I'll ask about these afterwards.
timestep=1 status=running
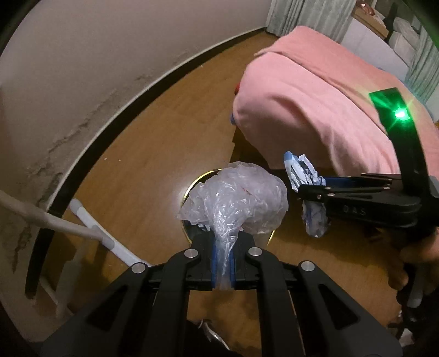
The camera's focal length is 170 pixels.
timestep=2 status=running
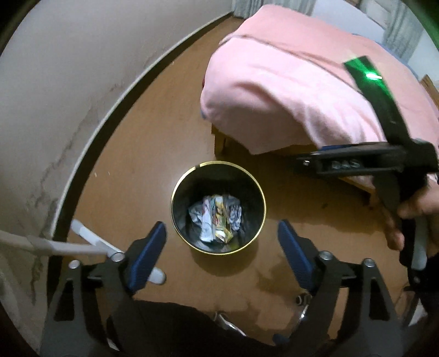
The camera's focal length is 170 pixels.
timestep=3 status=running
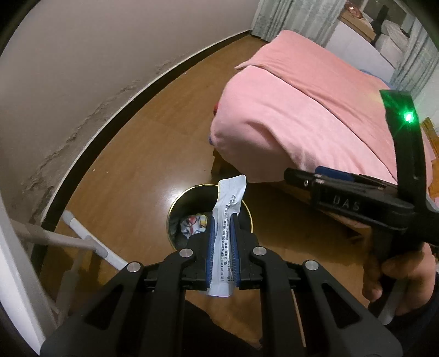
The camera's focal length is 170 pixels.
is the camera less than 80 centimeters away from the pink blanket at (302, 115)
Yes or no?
Yes
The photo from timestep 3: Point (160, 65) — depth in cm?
Around 80.2 centimeters
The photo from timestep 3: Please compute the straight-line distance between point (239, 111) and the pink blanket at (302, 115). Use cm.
Around 21.7 centimeters
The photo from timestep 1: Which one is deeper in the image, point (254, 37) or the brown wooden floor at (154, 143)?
Point (254, 37)
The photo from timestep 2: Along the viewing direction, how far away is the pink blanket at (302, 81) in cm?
Around 33.7 centimeters
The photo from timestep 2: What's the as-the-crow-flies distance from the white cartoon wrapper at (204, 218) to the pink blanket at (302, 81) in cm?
Around 50.5 centimeters
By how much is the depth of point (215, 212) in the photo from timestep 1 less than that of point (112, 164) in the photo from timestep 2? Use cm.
57.3 centimeters
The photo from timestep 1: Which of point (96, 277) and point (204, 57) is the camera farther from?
Point (204, 57)
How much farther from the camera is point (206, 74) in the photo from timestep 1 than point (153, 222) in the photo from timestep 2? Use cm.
40.6 centimeters
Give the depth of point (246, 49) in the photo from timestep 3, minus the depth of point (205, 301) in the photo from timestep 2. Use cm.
103.3 centimeters
